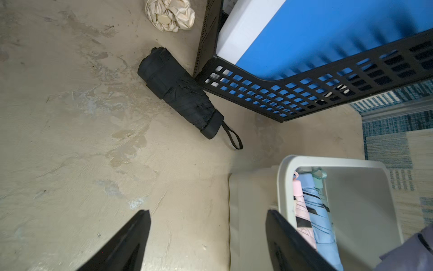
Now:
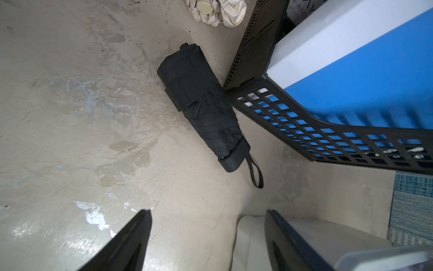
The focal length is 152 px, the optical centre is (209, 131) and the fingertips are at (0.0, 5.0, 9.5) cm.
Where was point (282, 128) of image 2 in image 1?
[246, 98]
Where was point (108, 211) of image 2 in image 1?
[121, 185]
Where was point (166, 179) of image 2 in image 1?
[162, 154]
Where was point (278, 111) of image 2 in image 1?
[236, 83]
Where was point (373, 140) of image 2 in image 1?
[306, 85]
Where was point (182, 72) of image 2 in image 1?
[156, 68]
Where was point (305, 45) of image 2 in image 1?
[235, 27]
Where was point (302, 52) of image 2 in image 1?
[236, 33]
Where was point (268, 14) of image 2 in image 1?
[212, 13]
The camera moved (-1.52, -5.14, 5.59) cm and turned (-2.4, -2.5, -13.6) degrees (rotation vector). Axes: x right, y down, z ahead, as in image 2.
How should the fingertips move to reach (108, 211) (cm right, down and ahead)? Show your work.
In image 1: (121, 185)
Lens distortion: small
With the camera's turn undone = (121, 185) rotated by (2.4, 2.5, 13.6) degrees = (121, 156)
Parallax in y = 156 − 211 = -55 px
Pixels from centre = 156 − 131 = 25 px
Depth = (focal length × move down − pixels from centre × move ahead) ÷ parallax = (152 × (-5.14) − 25 × 5.59) ÷ (-55) = (-781.28 − 139.75) ÷ (-55) = -921.03 ÷ (-55) = 16.7 cm
Right of the camera ≈ -11.1 cm
Down from the camera ≈ 8.3 cm
From the fingertips = (right, down, depth) − fingertips = (-11.1, 8.3, 16.7) − (0.0, 5.0, 9.5) = (-11.1, 3.3, 7.2) cm
Between the fingers? no
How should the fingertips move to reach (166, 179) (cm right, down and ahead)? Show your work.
In image 1: (162, 154)
Lens distortion: small
With the camera's turn undone = (162, 154) rotated by (2.4, 2.5, 13.6) degrees = (166, 137)
Parallax in y = 137 − 179 = -42 px
Pixels from centre = 137 − 131 = 6 px
Depth = (focal length × move down − pixels from centre × move ahead) ÷ parallax = (152 × (-5.14) − 6 × 5.59) ÷ (-42) = (-781.28 − 33.54) ÷ (-42) = -814.82 ÷ (-42) = 19.4 cm
Right of the camera ≈ -5.5 cm
Down from the camera ≈ 5.7 cm
From the fingertips = (right, down, depth) − fingertips = (-5.5, 5.7, 19.4) − (0.0, 5.0, 9.5) = (-5.5, 0.7, 9.9) cm
Between the fingers? no
